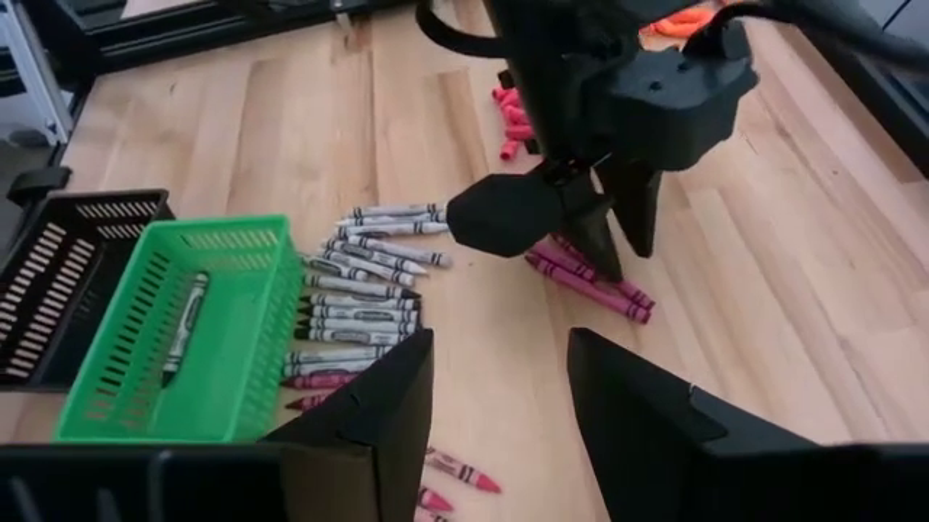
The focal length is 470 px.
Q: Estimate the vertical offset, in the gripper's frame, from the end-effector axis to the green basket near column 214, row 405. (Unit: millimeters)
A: 145 mm down
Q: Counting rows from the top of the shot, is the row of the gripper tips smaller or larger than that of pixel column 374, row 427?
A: smaller
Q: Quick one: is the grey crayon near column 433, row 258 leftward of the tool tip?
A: yes
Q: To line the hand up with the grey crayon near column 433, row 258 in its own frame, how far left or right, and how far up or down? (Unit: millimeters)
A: 31 mm left, 62 mm down
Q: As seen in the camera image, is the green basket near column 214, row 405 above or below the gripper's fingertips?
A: below
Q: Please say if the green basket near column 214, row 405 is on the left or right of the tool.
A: left
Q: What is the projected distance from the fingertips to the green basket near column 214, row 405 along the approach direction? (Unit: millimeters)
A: 167 mm
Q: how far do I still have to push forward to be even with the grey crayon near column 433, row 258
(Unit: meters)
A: 0.228 m
